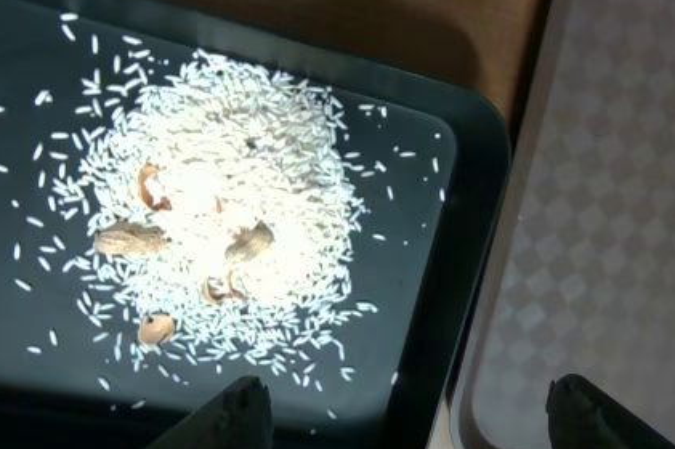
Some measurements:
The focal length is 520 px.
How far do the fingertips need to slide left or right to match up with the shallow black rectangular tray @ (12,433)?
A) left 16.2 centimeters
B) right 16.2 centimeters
A)
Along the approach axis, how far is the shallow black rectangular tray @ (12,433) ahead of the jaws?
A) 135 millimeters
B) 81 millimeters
B)
